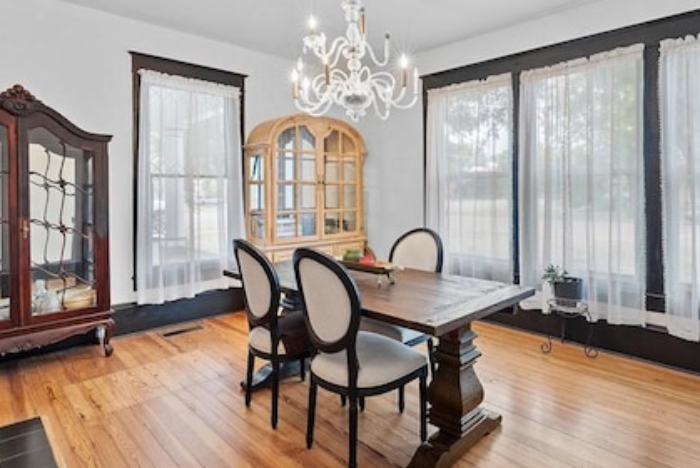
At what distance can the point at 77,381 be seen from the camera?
122 inches

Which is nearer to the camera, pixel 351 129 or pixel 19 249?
pixel 19 249

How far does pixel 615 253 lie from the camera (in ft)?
10.8

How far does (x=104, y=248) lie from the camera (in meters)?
3.45

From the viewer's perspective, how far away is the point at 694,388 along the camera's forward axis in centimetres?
283

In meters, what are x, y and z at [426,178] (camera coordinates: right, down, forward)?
(0.81, -0.60, 4.62)

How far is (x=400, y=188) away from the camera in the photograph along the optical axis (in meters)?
5.04

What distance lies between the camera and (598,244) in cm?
339

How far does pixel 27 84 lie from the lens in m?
3.37

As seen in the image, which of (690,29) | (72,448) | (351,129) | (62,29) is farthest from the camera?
(351,129)

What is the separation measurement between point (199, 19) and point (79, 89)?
1111 millimetres

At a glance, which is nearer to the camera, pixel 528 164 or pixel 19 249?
pixel 19 249

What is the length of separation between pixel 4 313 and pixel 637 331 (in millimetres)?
4362

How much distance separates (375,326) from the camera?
9.43 feet

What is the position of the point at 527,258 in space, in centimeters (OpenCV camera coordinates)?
(153, 19, 384)

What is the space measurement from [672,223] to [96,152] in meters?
4.13

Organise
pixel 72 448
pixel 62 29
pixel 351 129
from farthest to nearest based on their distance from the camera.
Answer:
pixel 351 129 → pixel 62 29 → pixel 72 448

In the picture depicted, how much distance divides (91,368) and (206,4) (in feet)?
9.14

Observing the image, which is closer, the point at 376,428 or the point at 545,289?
the point at 376,428

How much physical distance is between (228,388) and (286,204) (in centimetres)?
199

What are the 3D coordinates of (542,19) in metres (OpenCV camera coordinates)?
(1.63, -1.82, 3.60)

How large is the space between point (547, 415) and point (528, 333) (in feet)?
4.80

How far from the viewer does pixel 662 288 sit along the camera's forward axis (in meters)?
3.12
